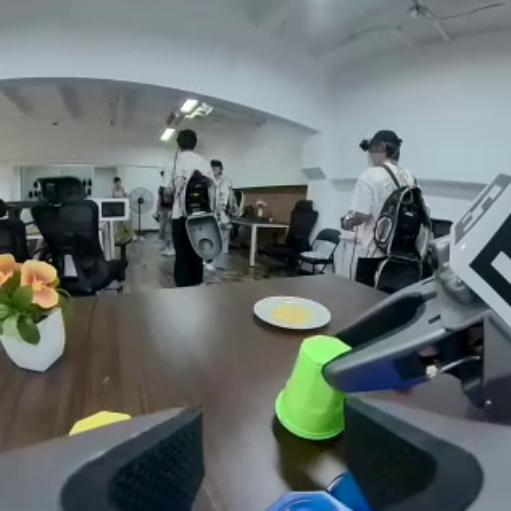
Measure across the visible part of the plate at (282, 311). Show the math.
Physical size: about 15.2 cm
Edge pixels: (255, 313), (329, 313)
Apparent size = 329 - 255 = 74 px
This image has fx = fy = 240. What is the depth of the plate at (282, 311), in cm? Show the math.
Distance from the camera = focal length * physical size / apparent size = 240 * 15.2 / 74 = 49.3 cm
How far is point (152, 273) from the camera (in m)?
3.144
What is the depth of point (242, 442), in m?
0.203
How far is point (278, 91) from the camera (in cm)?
243.6
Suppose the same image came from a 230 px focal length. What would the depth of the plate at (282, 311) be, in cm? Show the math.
Distance from the camera = focal length * physical size / apparent size = 230 * 15.2 / 74 = 47.2 cm
